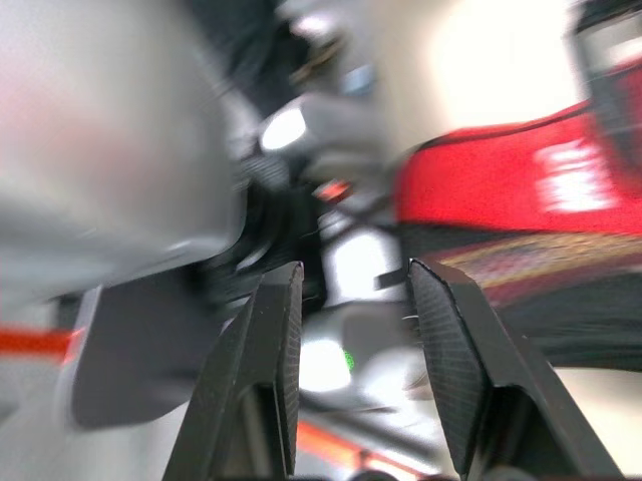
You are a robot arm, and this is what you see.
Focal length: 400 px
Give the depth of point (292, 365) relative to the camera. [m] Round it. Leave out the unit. 0.07
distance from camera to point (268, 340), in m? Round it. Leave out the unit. 0.07
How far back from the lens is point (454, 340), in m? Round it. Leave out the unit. 0.07
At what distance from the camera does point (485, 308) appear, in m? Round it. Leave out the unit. 0.07
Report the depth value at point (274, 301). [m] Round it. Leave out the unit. 0.08
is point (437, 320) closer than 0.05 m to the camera No.
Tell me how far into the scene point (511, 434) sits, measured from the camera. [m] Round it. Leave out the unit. 0.06
